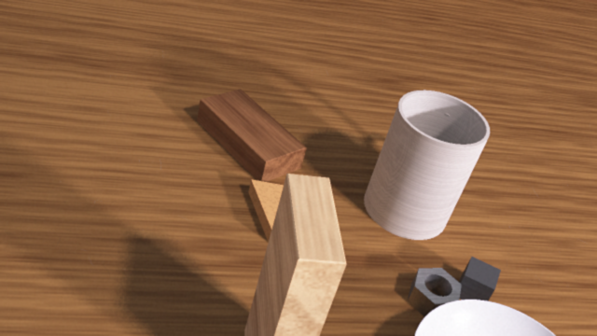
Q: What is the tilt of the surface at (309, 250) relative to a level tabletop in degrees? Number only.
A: 0
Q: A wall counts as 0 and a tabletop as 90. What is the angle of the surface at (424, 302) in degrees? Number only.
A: 1
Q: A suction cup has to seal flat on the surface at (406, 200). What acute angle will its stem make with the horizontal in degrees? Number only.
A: 0
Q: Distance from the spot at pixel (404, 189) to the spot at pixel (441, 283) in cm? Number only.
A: 8.9
